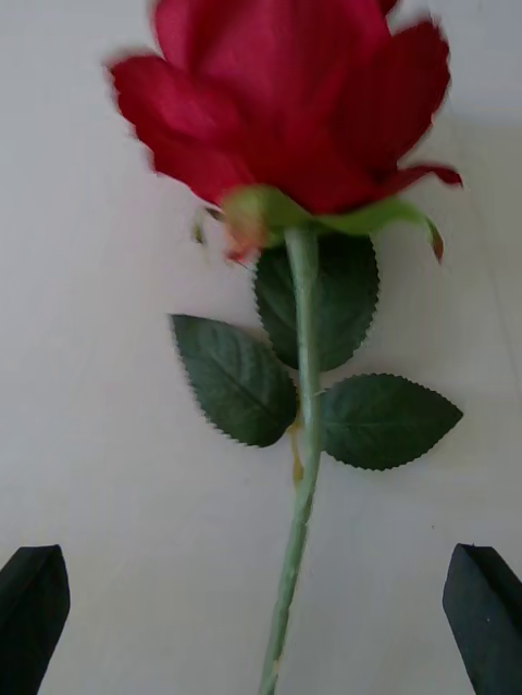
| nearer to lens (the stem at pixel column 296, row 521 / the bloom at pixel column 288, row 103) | the bloom |
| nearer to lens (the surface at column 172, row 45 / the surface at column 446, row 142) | the surface at column 172, row 45 |
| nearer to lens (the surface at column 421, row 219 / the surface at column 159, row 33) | the surface at column 159, row 33 |
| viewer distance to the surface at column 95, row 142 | 6.3 in |
